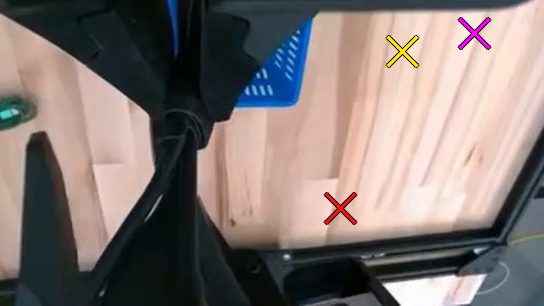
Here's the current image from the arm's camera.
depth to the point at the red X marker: 0.58m
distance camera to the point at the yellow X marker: 0.46m
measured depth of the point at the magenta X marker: 0.47m
